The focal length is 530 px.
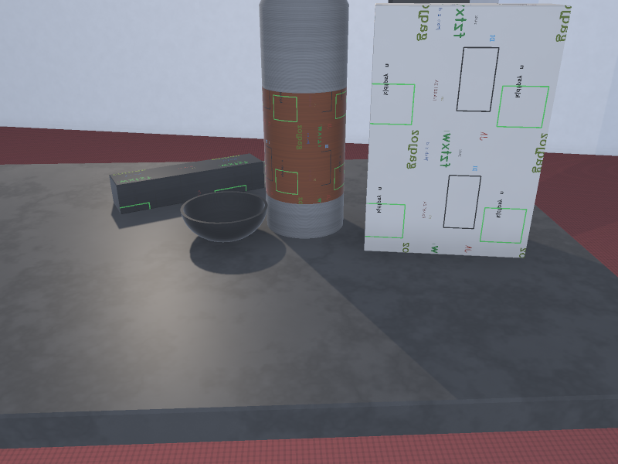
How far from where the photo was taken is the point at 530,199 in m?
0.51

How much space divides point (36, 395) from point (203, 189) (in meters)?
0.37

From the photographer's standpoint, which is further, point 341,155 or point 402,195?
point 341,155

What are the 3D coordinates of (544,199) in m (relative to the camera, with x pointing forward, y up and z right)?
(2.736, 0.164, 1.208)

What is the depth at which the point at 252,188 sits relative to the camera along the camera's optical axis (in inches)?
28.21

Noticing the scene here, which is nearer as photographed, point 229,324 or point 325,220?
point 229,324

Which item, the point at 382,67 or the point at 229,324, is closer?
the point at 229,324

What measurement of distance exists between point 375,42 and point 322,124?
0.322ft

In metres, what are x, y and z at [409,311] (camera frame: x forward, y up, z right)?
(0.451, -0.067, 0.084)

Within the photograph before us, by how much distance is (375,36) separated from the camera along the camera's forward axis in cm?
46.5

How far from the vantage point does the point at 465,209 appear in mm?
522

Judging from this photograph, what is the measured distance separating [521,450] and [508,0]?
1350 mm

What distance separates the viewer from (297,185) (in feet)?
1.82

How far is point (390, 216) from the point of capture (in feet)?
1.75

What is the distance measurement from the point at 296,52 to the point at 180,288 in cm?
24.4

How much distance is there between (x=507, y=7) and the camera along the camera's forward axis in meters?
0.45

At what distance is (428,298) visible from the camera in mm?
469
